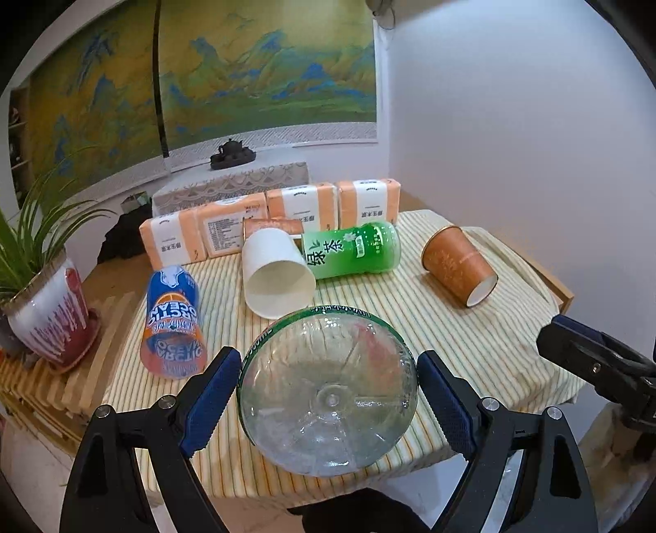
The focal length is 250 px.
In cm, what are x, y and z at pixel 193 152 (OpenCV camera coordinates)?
(-92.7, -86.4, 138.0)

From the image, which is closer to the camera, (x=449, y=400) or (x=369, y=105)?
(x=449, y=400)

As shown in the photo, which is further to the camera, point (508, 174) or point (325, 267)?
point (508, 174)

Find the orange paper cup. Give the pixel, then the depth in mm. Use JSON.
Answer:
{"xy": [458, 266], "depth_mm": 263}

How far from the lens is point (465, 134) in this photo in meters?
0.928

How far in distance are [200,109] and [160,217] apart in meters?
1.453

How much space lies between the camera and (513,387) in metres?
0.180

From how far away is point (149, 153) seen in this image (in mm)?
1250

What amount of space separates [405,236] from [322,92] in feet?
4.985

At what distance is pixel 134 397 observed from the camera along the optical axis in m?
0.181

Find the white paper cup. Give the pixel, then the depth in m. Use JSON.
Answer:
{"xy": [277, 272], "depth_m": 0.249}

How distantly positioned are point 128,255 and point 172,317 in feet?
4.533

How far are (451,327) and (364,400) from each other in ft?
0.640

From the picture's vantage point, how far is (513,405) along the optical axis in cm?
16.6

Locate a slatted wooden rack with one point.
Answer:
[62, 390]

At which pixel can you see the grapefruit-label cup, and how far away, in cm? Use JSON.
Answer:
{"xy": [328, 394], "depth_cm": 9.9}

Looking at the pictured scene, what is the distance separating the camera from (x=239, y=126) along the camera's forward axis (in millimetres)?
1378

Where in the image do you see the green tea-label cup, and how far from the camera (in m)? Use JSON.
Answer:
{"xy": [354, 251], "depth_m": 0.298}

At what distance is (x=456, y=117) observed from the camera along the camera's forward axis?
0.937 m

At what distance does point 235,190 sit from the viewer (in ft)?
3.204

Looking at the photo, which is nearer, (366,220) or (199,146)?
(366,220)

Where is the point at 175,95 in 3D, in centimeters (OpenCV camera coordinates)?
(-101.7, -121.0, 109.5)
